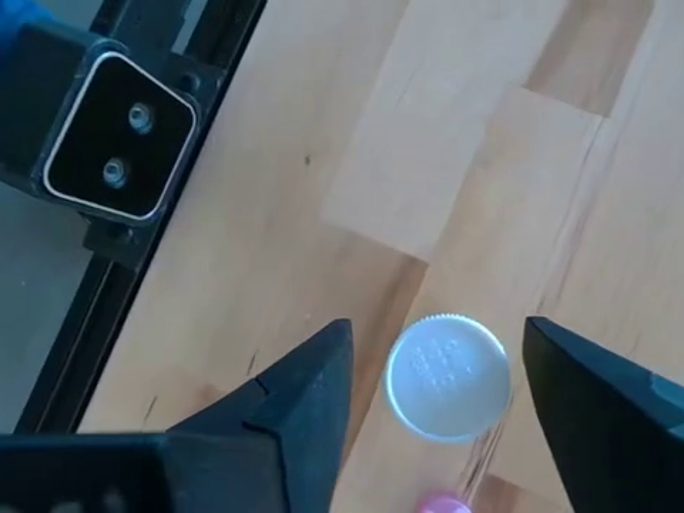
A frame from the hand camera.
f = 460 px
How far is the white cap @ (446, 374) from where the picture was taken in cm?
I'd estimate 9.6 cm.
